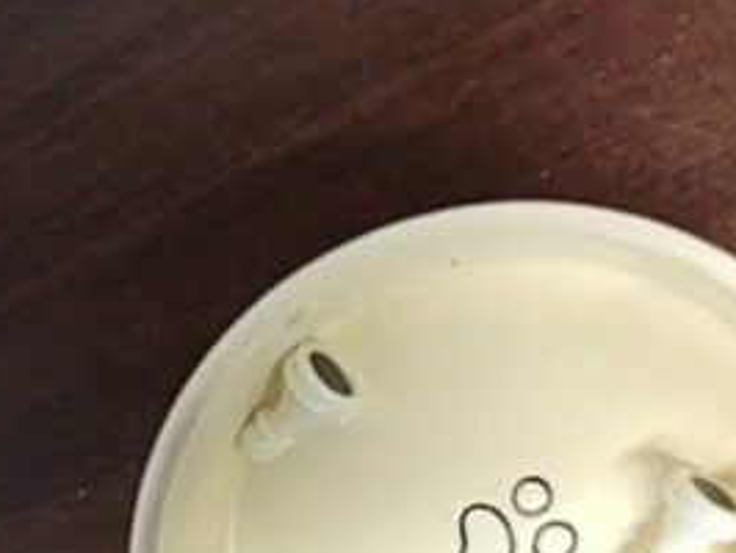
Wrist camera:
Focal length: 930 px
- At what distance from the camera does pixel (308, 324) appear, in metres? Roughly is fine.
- Pixel (308, 324) sits about 0.16 m away.
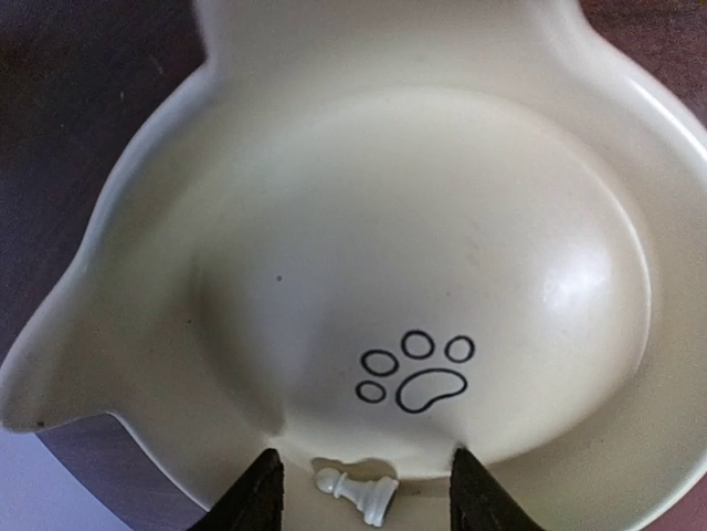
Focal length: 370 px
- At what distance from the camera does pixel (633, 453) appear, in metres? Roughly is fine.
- Pixel (633, 453) sits about 0.06 m away.
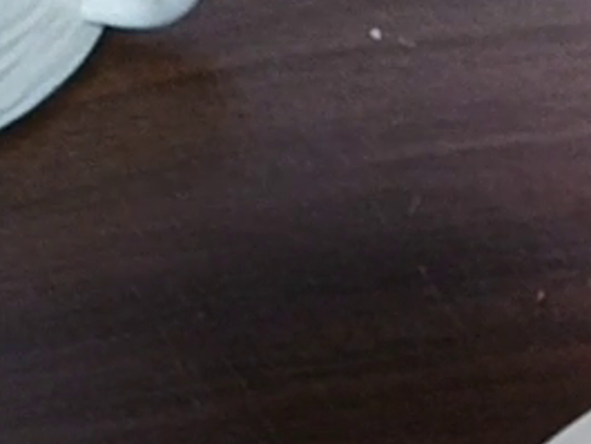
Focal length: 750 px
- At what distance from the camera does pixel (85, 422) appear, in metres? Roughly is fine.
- Pixel (85, 422) sits about 0.18 m away.
